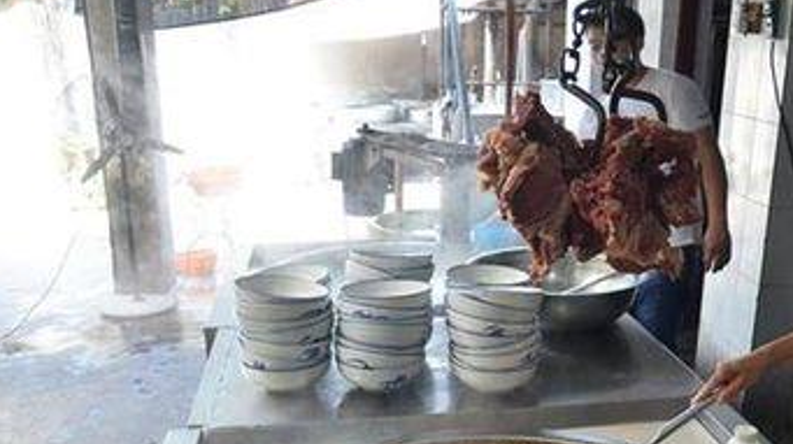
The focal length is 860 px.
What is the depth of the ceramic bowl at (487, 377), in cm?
196.7
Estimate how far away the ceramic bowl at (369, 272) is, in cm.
232.8
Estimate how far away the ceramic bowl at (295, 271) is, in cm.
222.8
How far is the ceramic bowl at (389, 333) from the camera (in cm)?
191.6
